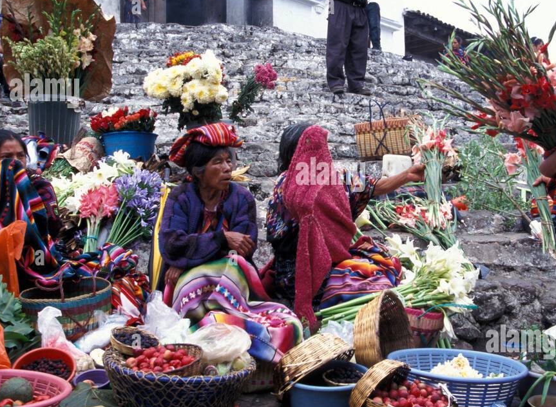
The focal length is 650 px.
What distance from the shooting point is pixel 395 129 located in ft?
20.4

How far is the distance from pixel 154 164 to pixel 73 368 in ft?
9.54

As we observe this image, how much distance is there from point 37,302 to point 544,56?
2.80 metres

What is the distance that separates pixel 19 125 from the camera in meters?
6.88

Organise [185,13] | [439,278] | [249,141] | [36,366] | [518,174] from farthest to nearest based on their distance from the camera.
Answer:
1. [185,13]
2. [249,141]
3. [518,174]
4. [439,278]
5. [36,366]

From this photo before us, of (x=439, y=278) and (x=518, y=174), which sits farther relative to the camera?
(x=518, y=174)

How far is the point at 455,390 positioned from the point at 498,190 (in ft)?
10.1

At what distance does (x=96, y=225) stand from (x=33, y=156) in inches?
45.7

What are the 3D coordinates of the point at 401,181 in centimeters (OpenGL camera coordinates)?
(72, 13, -373)

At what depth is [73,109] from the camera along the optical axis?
628 cm

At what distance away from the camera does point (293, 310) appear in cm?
377

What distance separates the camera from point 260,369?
3299 millimetres

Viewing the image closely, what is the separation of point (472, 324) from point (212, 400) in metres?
2.03

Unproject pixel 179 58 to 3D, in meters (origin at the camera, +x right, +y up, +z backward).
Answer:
(-0.84, 1.24, -5.63)

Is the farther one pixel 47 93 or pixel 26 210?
pixel 47 93

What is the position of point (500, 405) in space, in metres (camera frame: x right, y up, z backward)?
(1.00, -0.90, -2.83)

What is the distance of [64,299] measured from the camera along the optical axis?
3.50 metres

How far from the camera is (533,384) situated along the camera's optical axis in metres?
2.99

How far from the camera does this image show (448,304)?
11.7 ft

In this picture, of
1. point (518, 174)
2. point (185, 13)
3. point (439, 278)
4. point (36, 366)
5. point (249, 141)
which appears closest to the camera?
point (36, 366)

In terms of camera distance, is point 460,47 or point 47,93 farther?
point 47,93

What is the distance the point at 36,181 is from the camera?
3.92 m

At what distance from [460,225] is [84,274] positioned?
317cm
